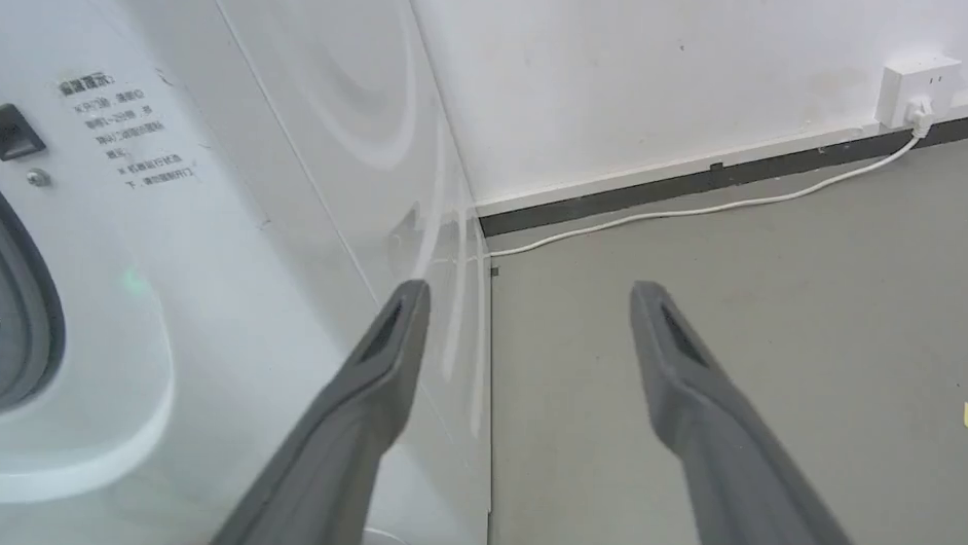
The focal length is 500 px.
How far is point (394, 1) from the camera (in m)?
0.525
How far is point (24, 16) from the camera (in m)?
0.163
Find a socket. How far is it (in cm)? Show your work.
Pixel: (916, 86)
Endpoints: (880, 91), (956, 91)
Apparent size = 956 − 880 = 76 px
Physical size ≈ 10.9 cm
Depth = focal length × physical size ÷ apparent size = 500 × 10.9 ÷ 76 = 71.7 cm
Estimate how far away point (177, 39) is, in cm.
18.2
